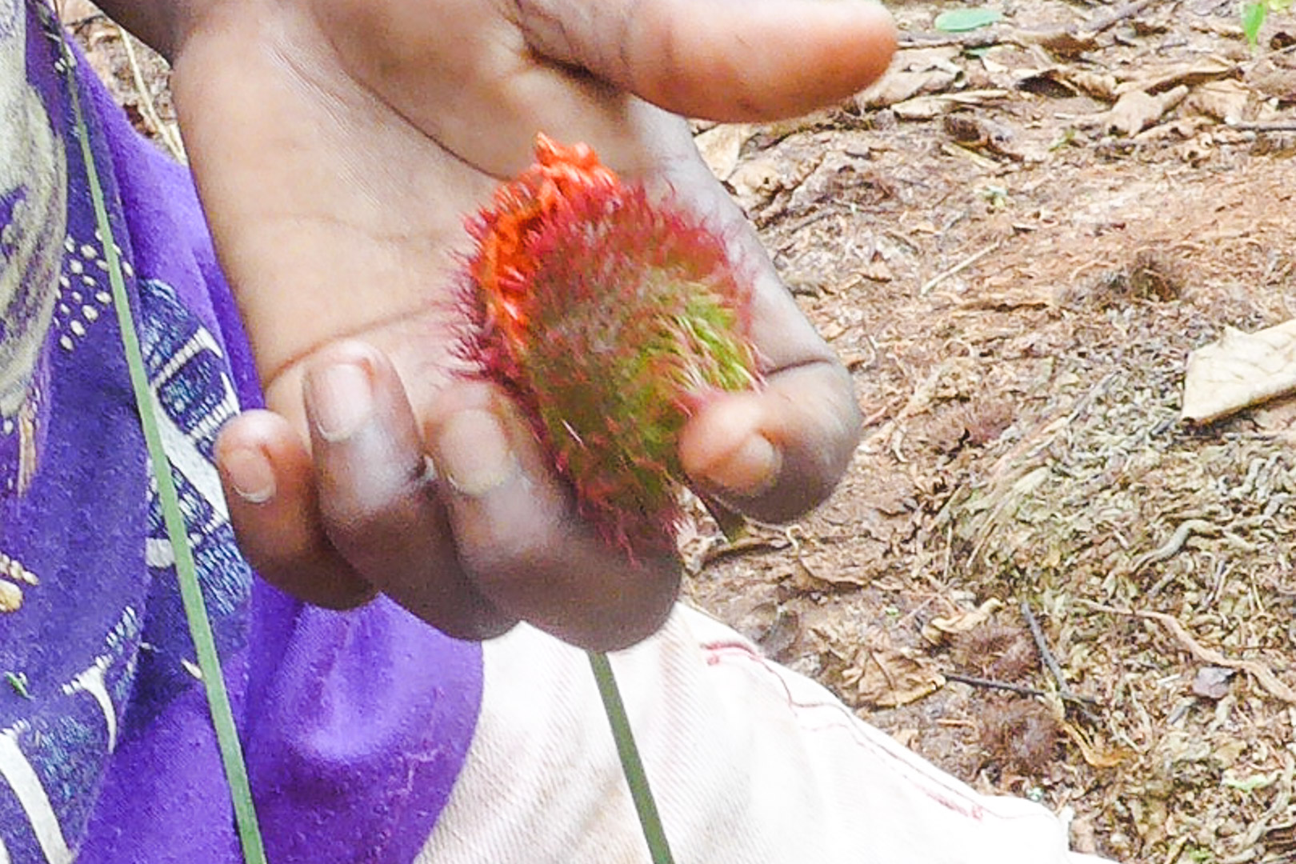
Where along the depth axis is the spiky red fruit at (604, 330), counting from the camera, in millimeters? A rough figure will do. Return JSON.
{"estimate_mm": 304}
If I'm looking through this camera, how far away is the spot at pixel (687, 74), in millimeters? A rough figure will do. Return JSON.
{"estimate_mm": 312}
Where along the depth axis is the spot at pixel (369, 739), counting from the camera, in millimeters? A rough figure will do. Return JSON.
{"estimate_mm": 373}
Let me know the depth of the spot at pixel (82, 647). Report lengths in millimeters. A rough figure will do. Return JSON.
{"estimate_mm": 353}
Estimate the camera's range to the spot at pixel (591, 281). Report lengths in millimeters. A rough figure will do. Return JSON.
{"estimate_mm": 305}
